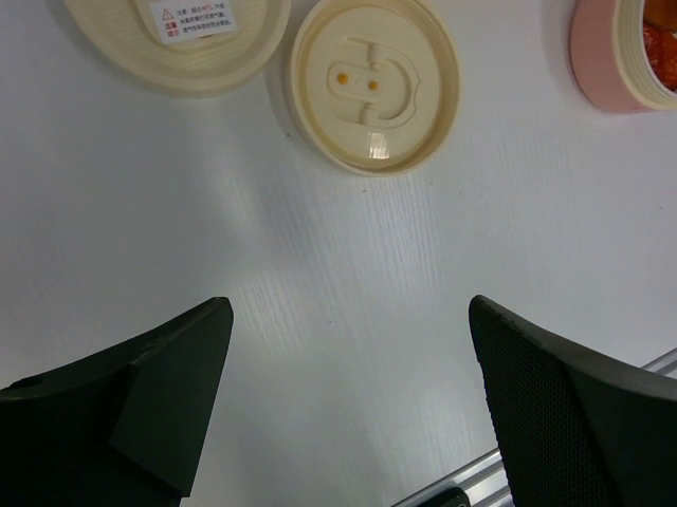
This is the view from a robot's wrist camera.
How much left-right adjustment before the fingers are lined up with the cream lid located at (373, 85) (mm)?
17 mm right
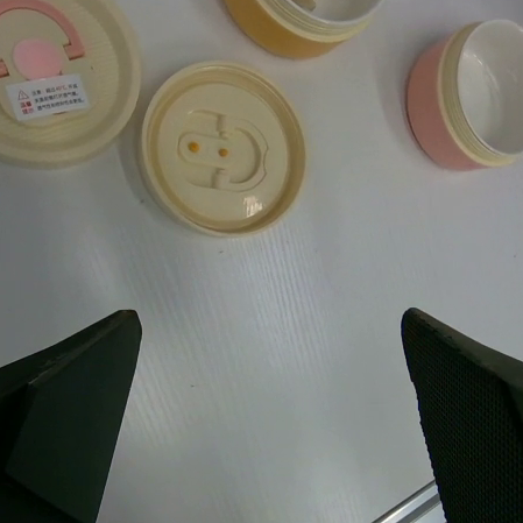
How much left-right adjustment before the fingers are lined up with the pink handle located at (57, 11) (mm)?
120 mm left
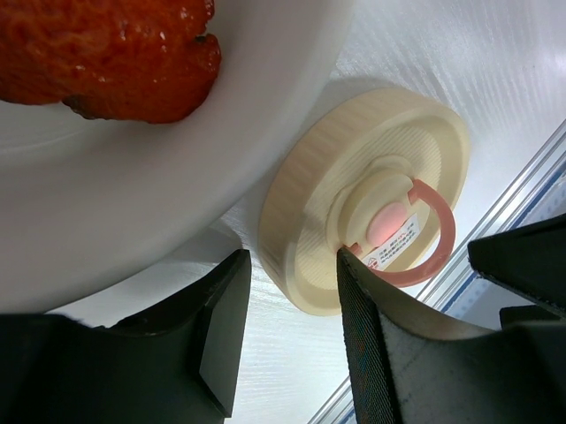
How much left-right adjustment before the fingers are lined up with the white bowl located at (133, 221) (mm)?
31 mm left
